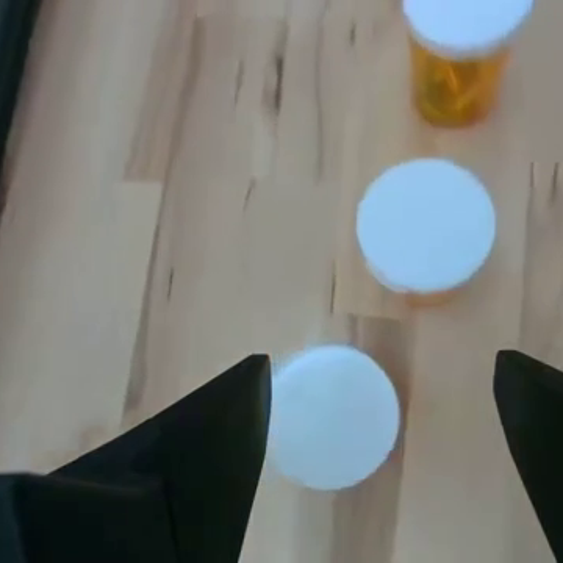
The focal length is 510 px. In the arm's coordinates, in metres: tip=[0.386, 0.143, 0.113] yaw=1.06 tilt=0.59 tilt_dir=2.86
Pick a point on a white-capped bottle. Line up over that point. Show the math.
White-capped bottle: at (332, 416)
Where the gripper would land: (390, 383)
Gap right in the picture: about -0.018 m
Gap up in the picture: about -0.010 m
Picture right, in the arm's axes = (cos(yaw), sin(yaw)) = (cos(1.06), sin(1.06)) = (0.489, 0.872)
Picture up, in the arm's axes = (-sin(yaw), cos(yaw)) = (-0.872, 0.489)
Move = gap right * picture right + gap up * picture up = -0.018 * (0.489, 0.872) + (-0.010) * (-0.872, 0.489) = (0.000, -0.021) m
New position = tip + move = (0.386, 0.143) + (0.000, -0.021) = (0.386, 0.122) m
Length of the move = sqrt(0.000^2 + (-0.021)^2) = 0.021 m
Already lined up (within 0.02 m)? 0.021 >= 0.02, so no
